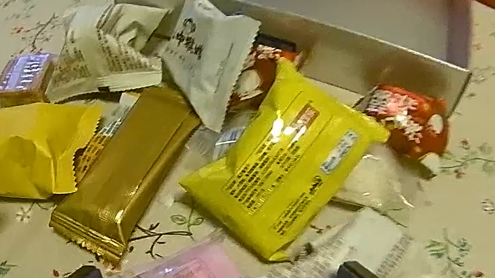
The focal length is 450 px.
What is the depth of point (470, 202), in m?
0.232
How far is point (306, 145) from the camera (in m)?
0.199
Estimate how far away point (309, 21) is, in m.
0.258
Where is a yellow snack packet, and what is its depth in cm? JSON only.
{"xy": [302, 145], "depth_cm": 19.9}
